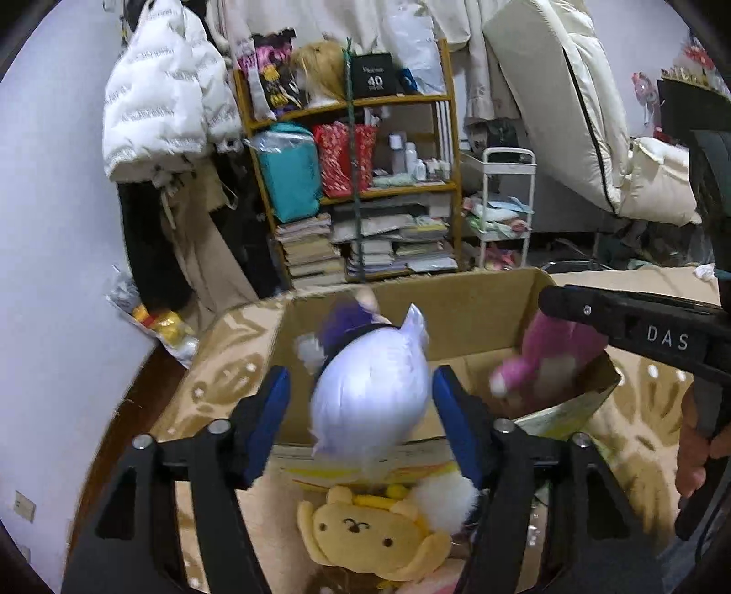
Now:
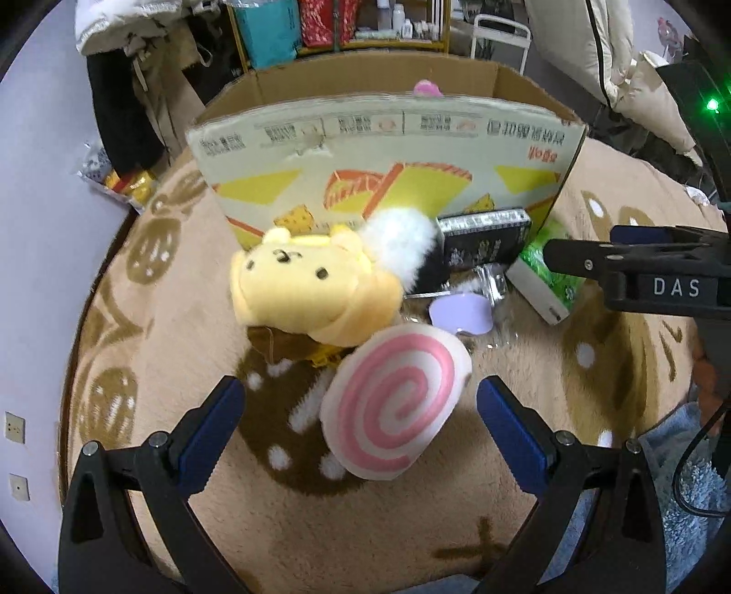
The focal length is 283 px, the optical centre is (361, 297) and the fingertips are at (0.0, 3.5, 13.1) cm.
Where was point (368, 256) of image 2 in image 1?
[423, 523]
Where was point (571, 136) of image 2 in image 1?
[605, 395]
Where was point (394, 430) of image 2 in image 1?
out of view
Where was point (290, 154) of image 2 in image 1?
[356, 462]
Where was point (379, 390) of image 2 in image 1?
out of view
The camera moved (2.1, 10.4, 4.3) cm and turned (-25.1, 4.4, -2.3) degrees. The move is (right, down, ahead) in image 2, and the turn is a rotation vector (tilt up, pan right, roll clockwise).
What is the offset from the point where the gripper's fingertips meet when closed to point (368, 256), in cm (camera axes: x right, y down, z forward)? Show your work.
Match in image 1: (423, 523)
Lens distortion: too large to triangulate
Depth ≈ 15.7 cm
Right of the camera = (x - centre x) * depth / focal length = (368 - 361) * 15.7 / 283 = 0.4 cm
Down from the camera = (y - centre y) * depth / focal length = (256 - 297) * 15.7 / 283 = -2.3 cm
From the fingertips = (right, down, depth) - fingertips = (0.4, -2.3, 15.7) - (0.0, 3.5, 13.1) = (0.4, -5.8, 2.6) cm
Between the fingers? no
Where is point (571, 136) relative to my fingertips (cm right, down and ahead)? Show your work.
Match in image 1: (605, 395)
Lens distortion: too large to triangulate
Depth ≈ 11.5 cm
Right of the camera ≈ 12.9 cm
Down from the camera ≈ -9.9 cm
From the fingertips = (right, down, depth) - fingertips = (12.9, -9.9, 11.5) - (0.0, 3.5, 13.1) = (12.9, -13.4, -1.6) cm
Between the fingers? no
